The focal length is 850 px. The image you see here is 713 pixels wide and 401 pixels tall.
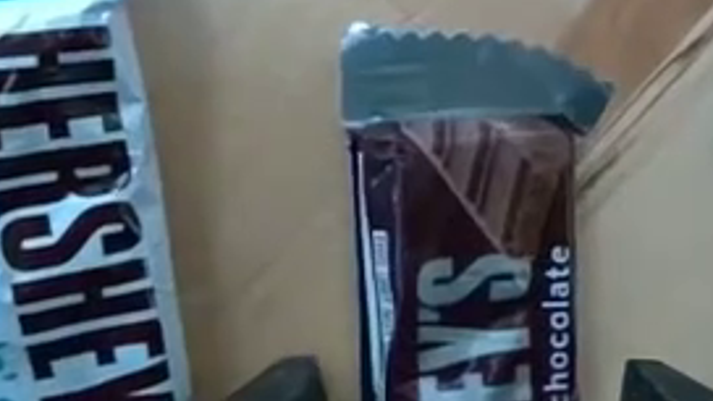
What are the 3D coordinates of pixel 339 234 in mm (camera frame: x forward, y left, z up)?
(100, 2, -4)

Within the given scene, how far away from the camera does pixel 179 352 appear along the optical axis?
0.100 metres

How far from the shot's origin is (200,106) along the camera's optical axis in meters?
0.096

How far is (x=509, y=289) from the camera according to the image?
0.332 feet

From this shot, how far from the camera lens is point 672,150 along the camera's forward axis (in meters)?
0.104

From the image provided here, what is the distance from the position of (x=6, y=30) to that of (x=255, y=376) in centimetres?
4.5

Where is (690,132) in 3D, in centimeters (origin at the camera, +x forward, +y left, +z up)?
(10.4, -4.2, 0.8)

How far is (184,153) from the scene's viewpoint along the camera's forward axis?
0.317 feet

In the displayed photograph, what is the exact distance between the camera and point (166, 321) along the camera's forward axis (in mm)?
98

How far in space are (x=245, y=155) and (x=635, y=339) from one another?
54 millimetres

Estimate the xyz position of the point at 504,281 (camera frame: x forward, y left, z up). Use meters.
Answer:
(0.101, -0.018, -0.010)

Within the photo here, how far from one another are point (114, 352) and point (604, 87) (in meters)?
0.065

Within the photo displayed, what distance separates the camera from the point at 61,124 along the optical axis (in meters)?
0.093

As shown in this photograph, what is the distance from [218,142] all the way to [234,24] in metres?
0.013

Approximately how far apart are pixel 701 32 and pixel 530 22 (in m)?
0.022

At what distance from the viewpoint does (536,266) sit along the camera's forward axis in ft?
0.334

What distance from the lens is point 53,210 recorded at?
3.70 inches
